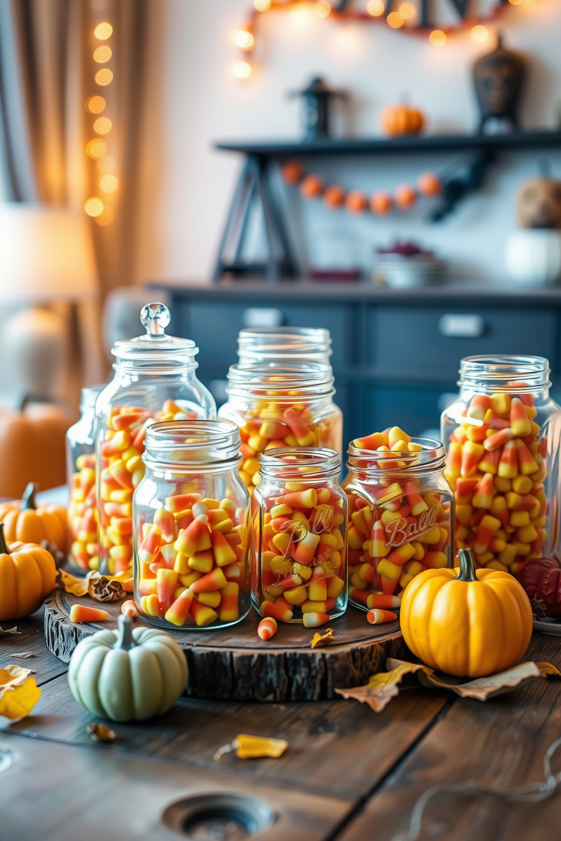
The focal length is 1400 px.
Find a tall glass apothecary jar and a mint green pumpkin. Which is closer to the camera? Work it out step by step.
Tall glass apothecary jar: at (131, 416), depth ≈ 127.5 cm
Mint green pumpkin: at (128, 672), depth ≈ 104.6 cm
Compare the depths: 104.6 < 127.5
Closer: mint green pumpkin
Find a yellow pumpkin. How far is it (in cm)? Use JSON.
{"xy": [465, 618], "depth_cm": 109.7}
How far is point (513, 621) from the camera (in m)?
1.101
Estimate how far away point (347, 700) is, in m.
1.098
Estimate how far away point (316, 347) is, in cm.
138.1
